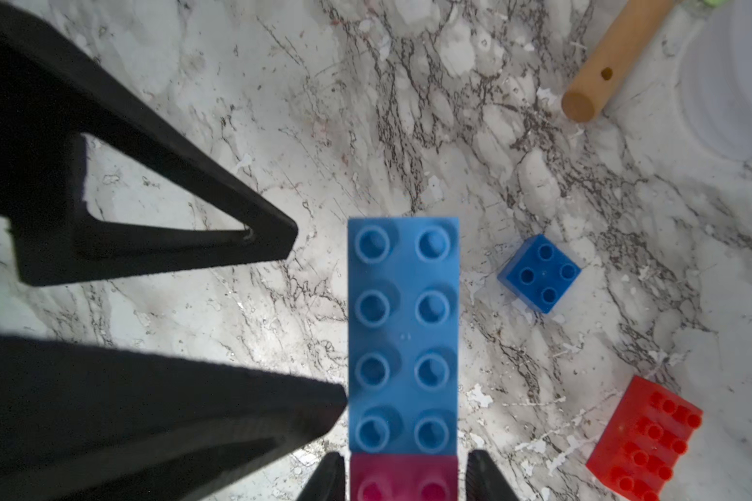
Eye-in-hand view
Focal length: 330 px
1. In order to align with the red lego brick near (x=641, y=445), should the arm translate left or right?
Right.
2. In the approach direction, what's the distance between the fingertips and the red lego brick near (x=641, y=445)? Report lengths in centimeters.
Approx. 6.9 centimetres.
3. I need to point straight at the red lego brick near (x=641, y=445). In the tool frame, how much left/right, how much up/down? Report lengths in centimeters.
Right by 14.0 centimetres, then down by 7.2 centimetres.
